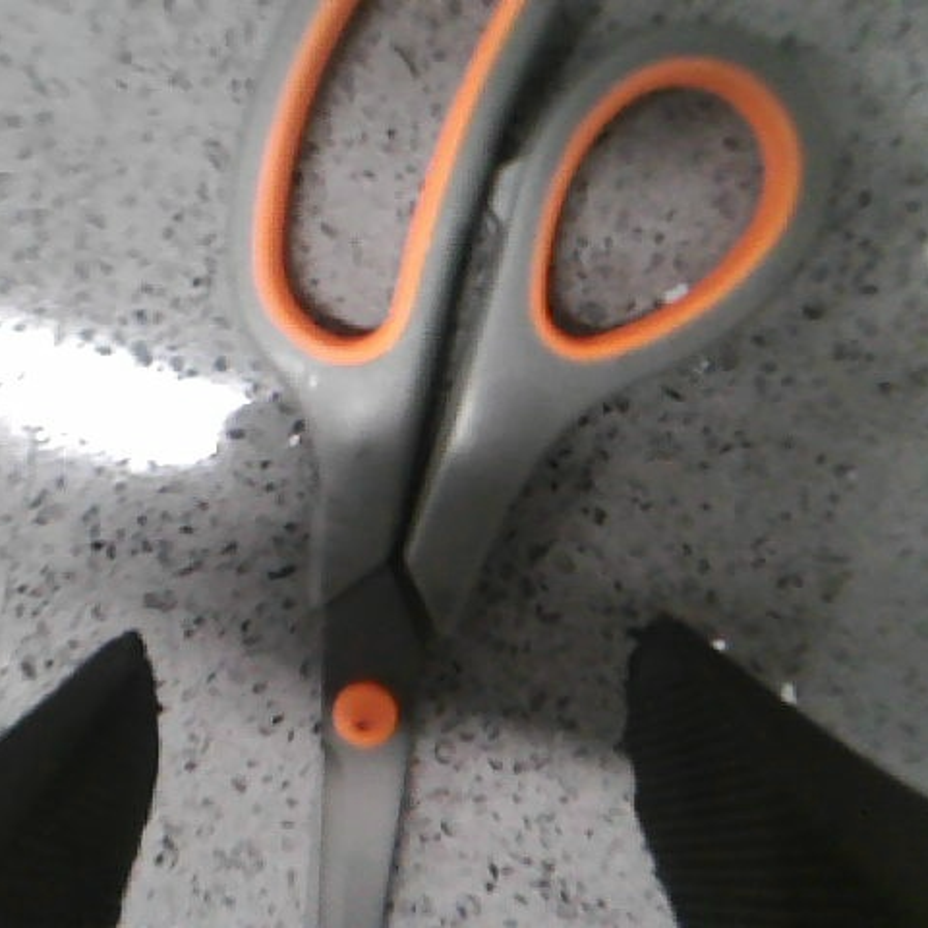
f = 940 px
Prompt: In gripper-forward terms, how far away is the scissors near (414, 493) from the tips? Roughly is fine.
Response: 3 centimetres

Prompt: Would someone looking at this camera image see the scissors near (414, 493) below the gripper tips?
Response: no

